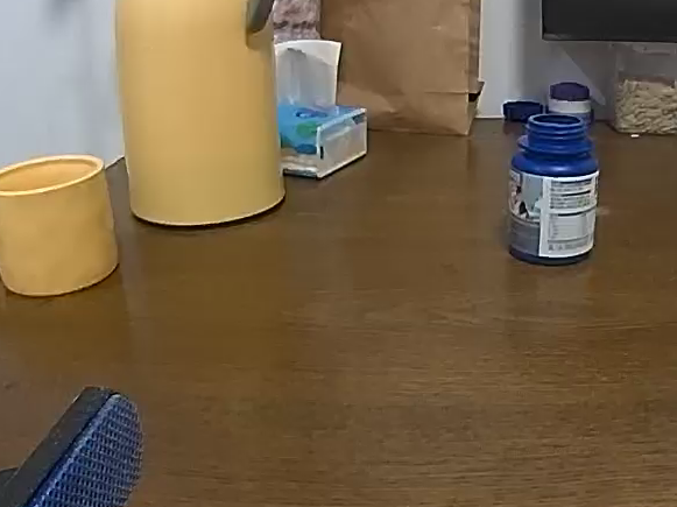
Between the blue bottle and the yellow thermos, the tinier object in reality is the blue bottle.
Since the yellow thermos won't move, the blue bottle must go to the left in the image to meet it.
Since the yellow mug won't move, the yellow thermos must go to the left in the image to meet it.
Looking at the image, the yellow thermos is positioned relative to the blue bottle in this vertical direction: up.
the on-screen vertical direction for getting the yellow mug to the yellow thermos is up
